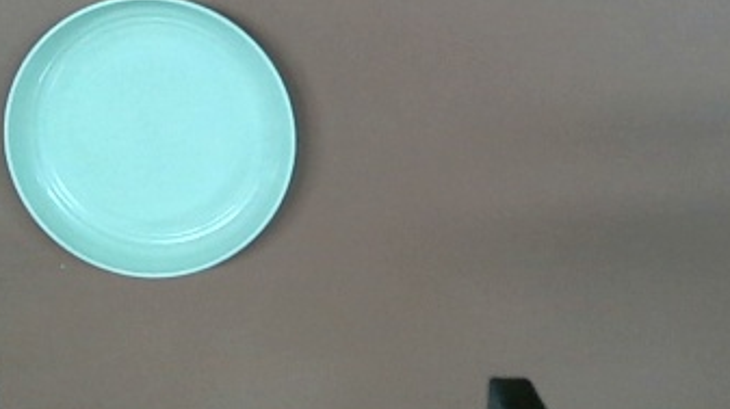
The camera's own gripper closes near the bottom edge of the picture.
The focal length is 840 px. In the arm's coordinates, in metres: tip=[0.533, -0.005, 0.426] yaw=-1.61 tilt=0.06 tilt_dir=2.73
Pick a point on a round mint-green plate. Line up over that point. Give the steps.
Round mint-green plate: pixel (148, 109)
Where the gripper would land: (294, 73)
Error right in the image ≈ -0.102 m
Error up in the image ≈ -0.024 m
Image right, in the arm's axes = (cos(yaw), sin(yaw)) = (cos(-1.61), sin(-1.61)) = (-0.039, -0.999)
Image up, in the arm's axes = (-sin(yaw), cos(yaw)) = (0.999, -0.039)
Move = error right × image right + error up × image up = -0.102 × (-0.039, -0.999) + (-0.024) × (0.999, -0.039) = (-0.020, 0.103) m
Target = tip + move = (0.533, -0.005) + (-0.020, 0.103) = (0.513, 0.098) m
Length of the move = √((-0.020)² + 0.103²) = 0.105 m
Lined up already (within 0.02 m)? 0.105 ≥ 0.02, so no
